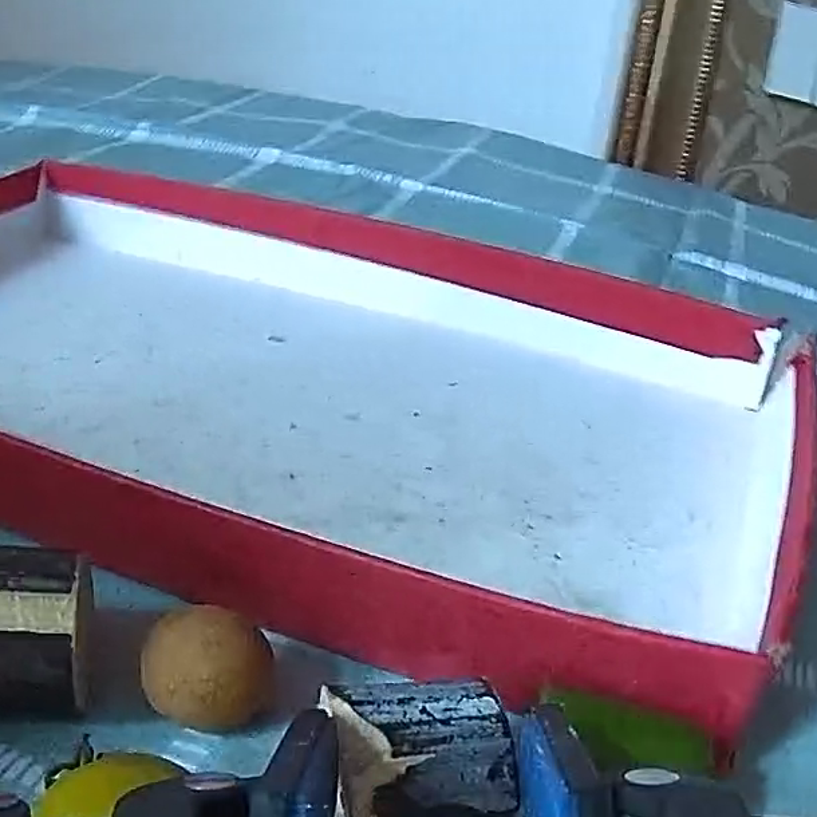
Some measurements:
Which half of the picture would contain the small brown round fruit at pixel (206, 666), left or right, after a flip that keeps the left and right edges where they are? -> left
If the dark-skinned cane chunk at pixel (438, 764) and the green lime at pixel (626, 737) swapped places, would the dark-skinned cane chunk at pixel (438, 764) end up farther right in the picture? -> yes
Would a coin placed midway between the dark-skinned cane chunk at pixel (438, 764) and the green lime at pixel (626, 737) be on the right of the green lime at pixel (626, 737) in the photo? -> no
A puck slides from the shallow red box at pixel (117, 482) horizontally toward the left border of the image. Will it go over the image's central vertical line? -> no
